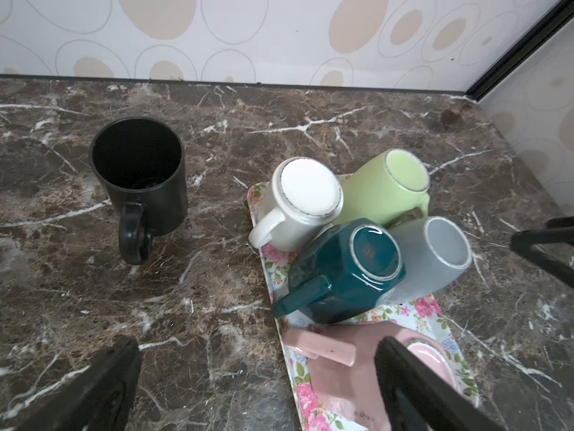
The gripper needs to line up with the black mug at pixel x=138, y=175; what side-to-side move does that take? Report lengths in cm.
14 to the left
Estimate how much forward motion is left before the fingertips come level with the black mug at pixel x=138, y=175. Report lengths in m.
0.22
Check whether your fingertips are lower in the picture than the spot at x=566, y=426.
no
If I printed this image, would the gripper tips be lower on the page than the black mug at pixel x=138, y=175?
yes
